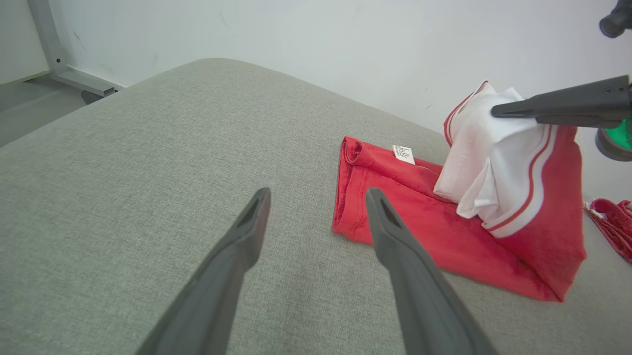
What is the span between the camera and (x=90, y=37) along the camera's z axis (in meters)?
0.654

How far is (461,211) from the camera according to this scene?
0.223 metres

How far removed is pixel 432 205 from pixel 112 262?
26.7 cm

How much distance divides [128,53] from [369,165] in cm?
79.0

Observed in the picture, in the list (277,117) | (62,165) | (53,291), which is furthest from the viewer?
(277,117)

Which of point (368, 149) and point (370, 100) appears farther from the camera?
point (370, 100)

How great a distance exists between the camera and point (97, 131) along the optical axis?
0.732 feet

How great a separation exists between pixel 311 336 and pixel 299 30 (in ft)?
1.994

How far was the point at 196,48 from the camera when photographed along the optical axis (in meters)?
0.629

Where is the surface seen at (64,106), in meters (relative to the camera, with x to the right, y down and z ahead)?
(-0.722, -0.189, 0.669)

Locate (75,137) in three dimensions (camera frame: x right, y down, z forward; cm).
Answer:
(-21.7, -3.0, 21.3)

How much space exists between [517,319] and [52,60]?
1105 mm

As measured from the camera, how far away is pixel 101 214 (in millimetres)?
168

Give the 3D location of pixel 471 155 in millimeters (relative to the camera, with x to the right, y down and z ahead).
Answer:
(140, -14, 209)

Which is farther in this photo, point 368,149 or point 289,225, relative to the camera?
point 368,149

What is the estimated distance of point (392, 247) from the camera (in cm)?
7.4

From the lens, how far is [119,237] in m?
0.161

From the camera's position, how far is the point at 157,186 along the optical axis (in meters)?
0.194

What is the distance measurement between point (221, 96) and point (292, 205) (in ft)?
0.634

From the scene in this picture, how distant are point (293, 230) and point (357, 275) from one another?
0.060 m

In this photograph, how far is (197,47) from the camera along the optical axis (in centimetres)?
62.7

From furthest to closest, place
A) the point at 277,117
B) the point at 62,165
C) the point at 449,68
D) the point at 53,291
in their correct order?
1. the point at 449,68
2. the point at 277,117
3. the point at 62,165
4. the point at 53,291

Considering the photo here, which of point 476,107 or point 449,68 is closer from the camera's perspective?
point 476,107
